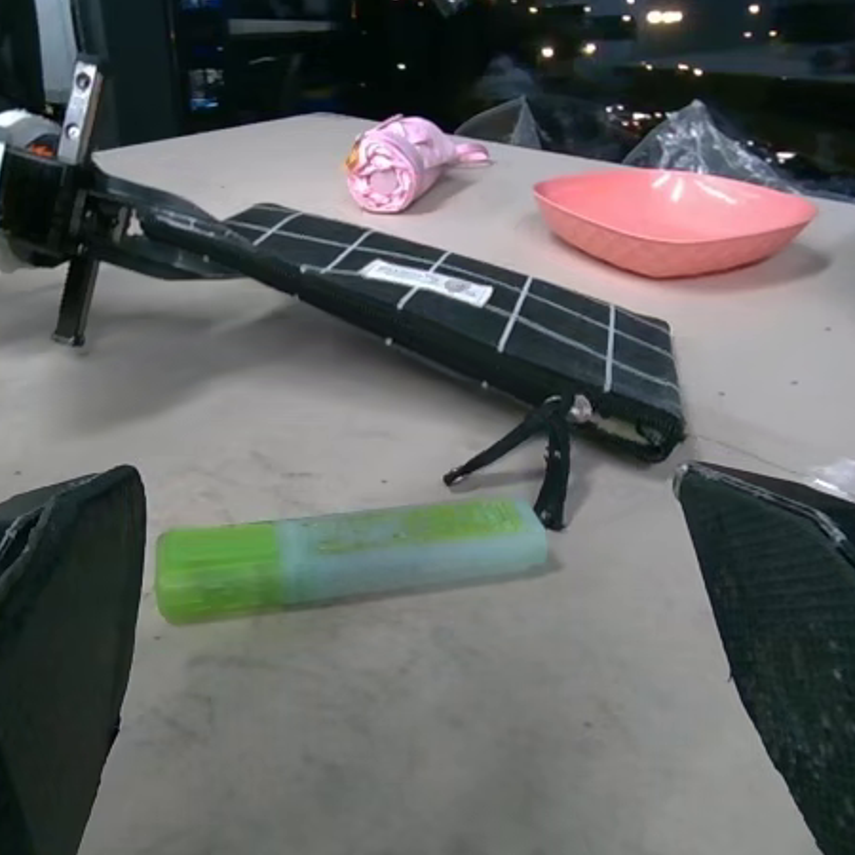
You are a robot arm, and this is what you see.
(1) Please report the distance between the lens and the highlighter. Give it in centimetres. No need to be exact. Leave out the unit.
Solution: 21
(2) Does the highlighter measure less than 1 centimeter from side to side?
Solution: nope
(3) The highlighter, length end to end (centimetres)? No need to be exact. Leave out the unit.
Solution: 11
